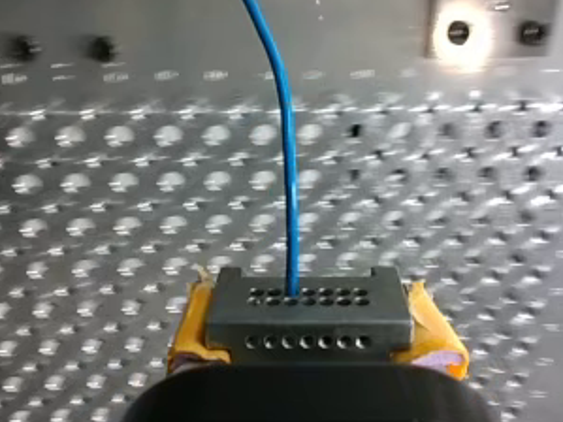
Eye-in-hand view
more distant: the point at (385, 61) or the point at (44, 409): The point at (44, 409).
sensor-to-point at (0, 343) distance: 270 mm.
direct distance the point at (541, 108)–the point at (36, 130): 212 mm.
